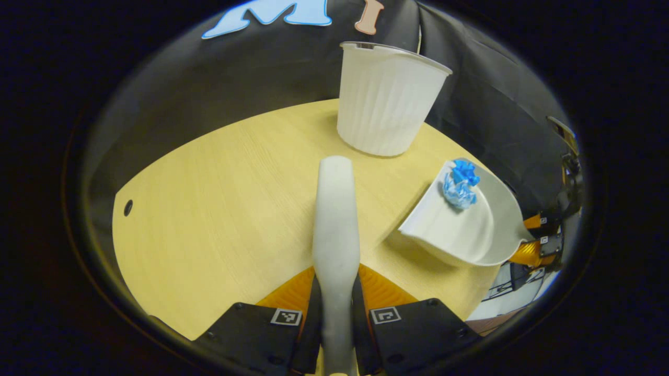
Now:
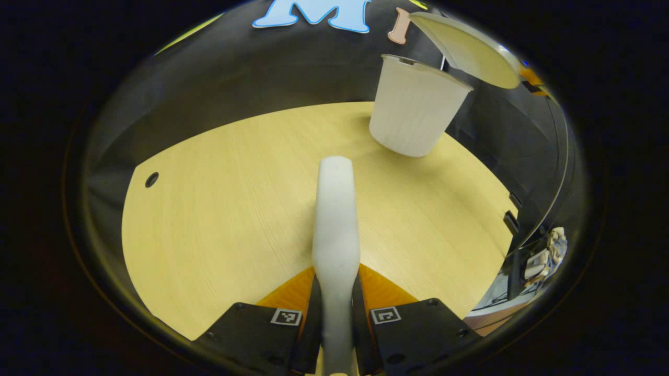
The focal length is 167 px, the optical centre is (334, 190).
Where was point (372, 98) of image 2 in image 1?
[337, 94]
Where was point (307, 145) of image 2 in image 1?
[266, 157]
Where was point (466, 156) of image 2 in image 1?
[452, 146]
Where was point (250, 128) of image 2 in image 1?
[211, 143]
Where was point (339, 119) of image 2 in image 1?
[304, 121]
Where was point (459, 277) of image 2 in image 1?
[454, 290]
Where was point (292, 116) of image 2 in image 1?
[254, 124]
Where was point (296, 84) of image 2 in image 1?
[254, 90]
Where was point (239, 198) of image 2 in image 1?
[200, 225]
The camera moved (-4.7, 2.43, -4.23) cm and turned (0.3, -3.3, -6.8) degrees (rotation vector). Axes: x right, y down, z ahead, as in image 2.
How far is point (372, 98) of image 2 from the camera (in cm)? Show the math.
In image 1: (337, 94)
Lens distortion: too large to triangulate
Depth by eye ~ 55.7 cm
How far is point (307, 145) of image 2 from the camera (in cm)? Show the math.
In image 1: (266, 157)
Lens distortion: too large to triangulate
Depth by eye ~ 35.6 cm
